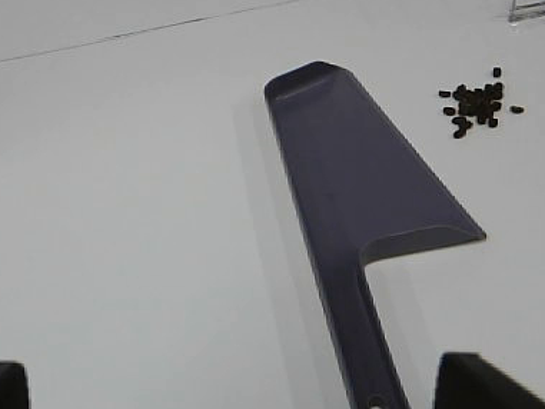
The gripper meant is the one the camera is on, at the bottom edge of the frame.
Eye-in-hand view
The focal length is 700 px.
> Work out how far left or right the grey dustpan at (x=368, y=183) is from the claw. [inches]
About 4.0 inches right.
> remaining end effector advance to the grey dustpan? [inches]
14.1 inches along the approach axis.
